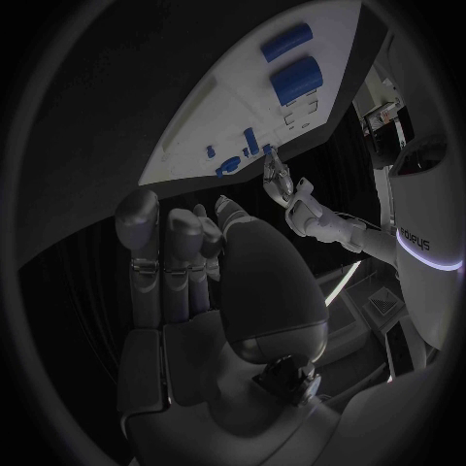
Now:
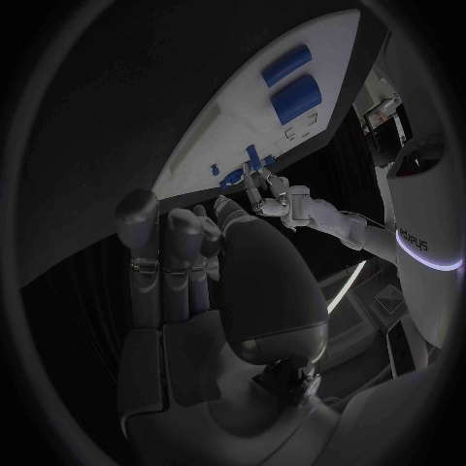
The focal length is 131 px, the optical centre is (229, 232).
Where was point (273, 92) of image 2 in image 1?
[272, 71]
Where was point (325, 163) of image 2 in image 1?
[324, 161]
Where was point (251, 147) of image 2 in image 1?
[249, 130]
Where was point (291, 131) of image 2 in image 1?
[291, 117]
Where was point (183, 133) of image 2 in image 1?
[178, 108]
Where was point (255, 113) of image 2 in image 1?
[254, 92]
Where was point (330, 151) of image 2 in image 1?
[329, 150]
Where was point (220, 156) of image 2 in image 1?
[216, 137]
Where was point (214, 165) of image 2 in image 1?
[209, 146]
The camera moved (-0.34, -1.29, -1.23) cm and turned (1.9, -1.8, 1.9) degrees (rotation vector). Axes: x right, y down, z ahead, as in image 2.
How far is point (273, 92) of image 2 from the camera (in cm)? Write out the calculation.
In image 1: (272, 71)
Lens distortion: too large to triangulate
Depth ≈ 11.8 cm
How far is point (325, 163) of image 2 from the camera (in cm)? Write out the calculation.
In image 1: (324, 161)
Lens distortion: too large to triangulate
Depth ≈ 116.8 cm
